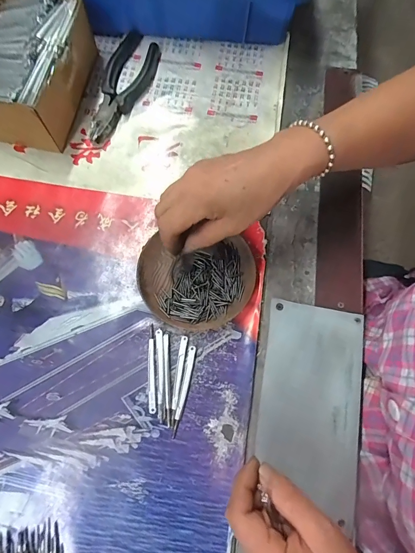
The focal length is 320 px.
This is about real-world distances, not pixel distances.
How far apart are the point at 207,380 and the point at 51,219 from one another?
0.802ft

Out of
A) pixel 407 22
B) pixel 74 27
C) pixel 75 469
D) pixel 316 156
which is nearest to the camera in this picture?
pixel 316 156

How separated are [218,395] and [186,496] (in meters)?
0.09

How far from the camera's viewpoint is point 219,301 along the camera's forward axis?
1.086 feet

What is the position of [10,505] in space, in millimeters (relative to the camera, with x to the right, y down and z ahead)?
(-175, 203, 287)

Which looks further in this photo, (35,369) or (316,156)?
(35,369)

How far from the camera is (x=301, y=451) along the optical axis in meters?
0.30

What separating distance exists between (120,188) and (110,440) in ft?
0.87

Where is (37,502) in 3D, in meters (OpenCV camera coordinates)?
(-0.152, 0.202, 0.289)

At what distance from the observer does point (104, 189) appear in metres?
0.37

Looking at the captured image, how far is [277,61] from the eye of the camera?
1.395ft

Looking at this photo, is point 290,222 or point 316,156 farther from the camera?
point 290,222

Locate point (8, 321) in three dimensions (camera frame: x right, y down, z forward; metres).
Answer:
(-0.202, 0.046, 0.331)

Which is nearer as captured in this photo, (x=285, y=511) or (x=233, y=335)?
(x=285, y=511)

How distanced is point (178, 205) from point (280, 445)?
0.782 ft

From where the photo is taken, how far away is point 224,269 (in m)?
0.34

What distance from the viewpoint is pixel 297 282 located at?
0.35m

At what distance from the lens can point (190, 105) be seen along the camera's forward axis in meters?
0.41

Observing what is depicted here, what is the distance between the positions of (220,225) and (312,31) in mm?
361

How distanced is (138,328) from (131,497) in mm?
151

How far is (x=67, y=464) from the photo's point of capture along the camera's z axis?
0.30 meters

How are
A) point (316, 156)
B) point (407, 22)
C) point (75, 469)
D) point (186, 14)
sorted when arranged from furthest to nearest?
1. point (407, 22)
2. point (186, 14)
3. point (75, 469)
4. point (316, 156)

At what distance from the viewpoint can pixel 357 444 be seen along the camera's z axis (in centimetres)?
29.8
